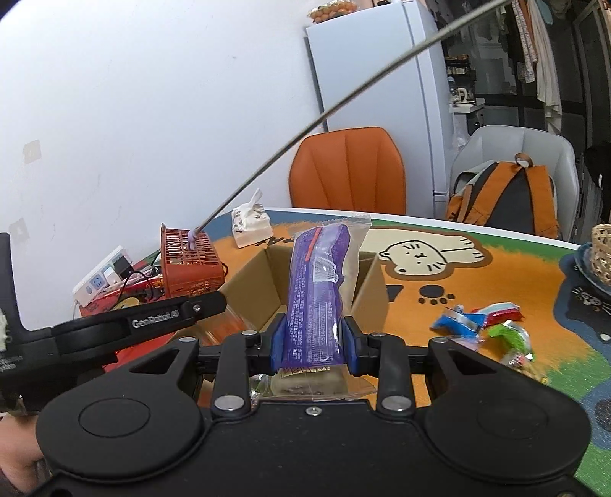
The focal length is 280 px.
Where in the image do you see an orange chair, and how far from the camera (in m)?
(347, 171), 1.162 m

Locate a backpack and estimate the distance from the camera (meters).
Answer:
(503, 195), 0.671 meters

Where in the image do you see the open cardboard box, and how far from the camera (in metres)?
[250, 283], 0.351 metres

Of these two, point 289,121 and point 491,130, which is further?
point 289,121

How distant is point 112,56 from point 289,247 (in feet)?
2.592

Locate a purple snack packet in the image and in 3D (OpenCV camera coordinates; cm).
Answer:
(319, 291), at (0.3, 1.9, 13.8)

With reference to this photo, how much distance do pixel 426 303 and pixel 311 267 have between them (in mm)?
272

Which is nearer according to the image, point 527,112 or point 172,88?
point 172,88

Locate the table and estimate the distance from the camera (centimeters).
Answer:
[507,275], 36.6 centimeters

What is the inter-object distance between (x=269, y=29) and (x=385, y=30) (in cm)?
47.6

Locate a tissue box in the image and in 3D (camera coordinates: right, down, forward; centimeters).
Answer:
(250, 223), at (-14.1, -6.4, 62.8)

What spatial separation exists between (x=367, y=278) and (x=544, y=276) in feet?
1.040

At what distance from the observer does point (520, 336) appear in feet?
0.779

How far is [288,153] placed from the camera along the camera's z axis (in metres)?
1.140

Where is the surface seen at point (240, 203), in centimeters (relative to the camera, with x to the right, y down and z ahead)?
(-26.5, -17.6, 99.5)

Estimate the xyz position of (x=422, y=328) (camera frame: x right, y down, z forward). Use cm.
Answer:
(13.5, 9.5, 32.6)

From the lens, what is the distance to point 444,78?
1078 mm

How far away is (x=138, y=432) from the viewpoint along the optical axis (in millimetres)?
40

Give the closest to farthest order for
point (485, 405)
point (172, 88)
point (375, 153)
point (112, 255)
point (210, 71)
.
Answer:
point (485, 405)
point (112, 255)
point (172, 88)
point (210, 71)
point (375, 153)

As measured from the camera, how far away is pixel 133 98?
609mm

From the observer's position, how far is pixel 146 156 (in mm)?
691

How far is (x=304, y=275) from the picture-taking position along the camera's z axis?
0.485 feet

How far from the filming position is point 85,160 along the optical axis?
546 millimetres
